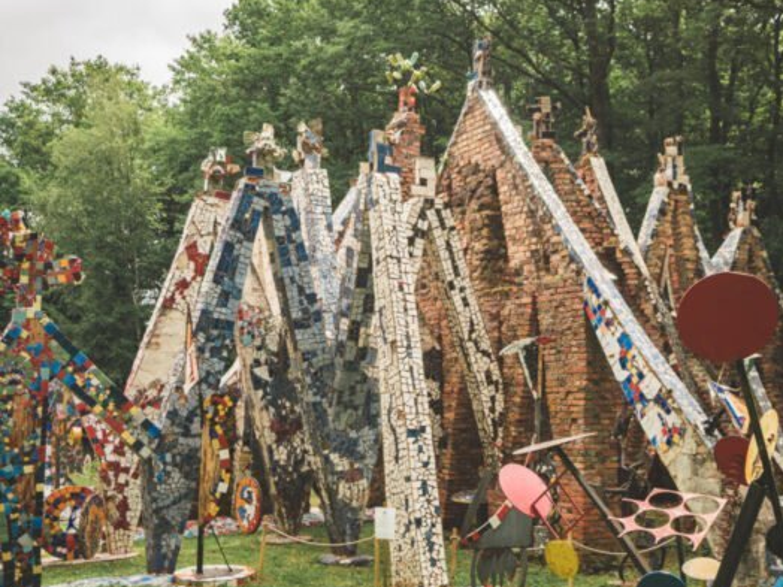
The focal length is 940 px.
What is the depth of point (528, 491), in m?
4.969
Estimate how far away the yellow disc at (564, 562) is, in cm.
580.1
